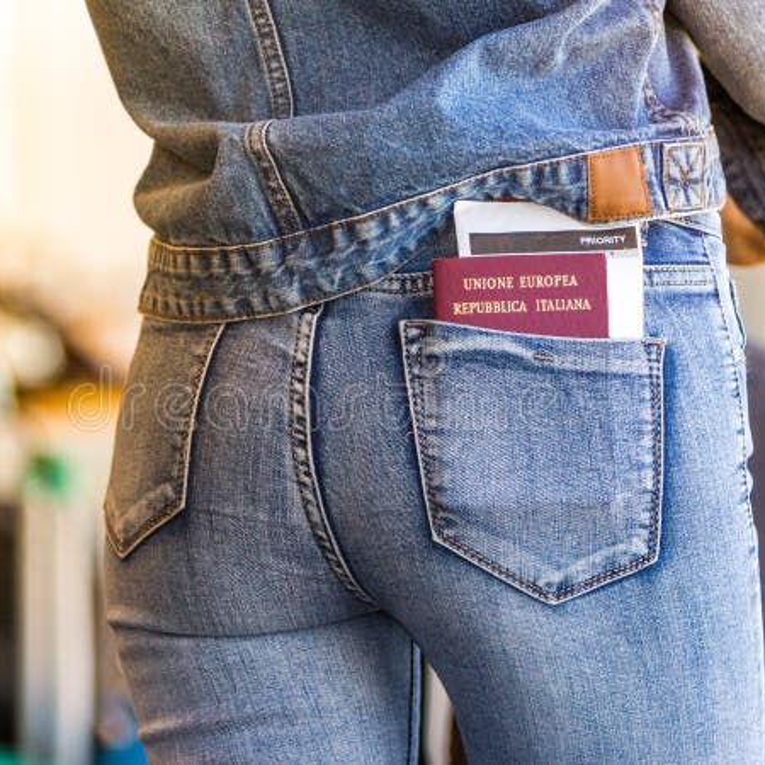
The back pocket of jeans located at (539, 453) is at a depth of 112cm.
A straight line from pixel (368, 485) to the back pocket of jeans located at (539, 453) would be 9cm long.
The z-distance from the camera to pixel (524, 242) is 115cm.
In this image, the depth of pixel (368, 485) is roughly 112cm.
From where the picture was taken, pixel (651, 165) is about 115cm away.
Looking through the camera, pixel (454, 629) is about 113cm away.
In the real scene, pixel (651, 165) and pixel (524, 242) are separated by 8cm, point to point.
